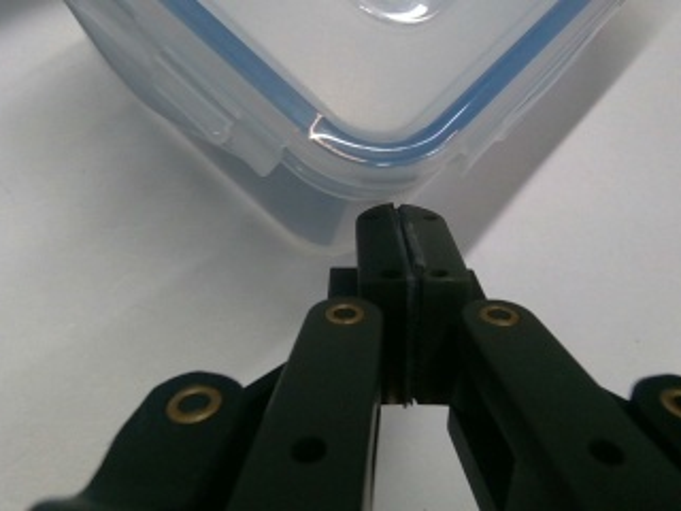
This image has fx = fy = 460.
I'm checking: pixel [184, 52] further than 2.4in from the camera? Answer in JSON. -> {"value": true}
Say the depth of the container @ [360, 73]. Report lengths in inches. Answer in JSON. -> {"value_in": 6.5}
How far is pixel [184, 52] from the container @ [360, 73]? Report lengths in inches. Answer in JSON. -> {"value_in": 3.7}
